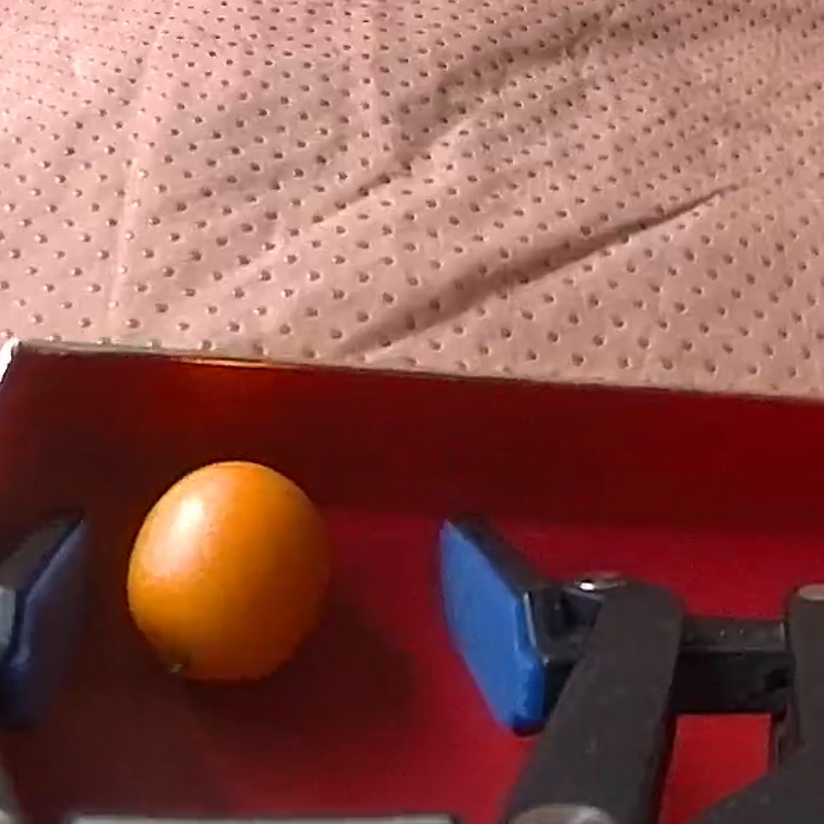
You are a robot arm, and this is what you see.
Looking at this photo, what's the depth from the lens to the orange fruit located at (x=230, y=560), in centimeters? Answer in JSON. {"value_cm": 13.4}
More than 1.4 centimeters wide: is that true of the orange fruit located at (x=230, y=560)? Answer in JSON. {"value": true}
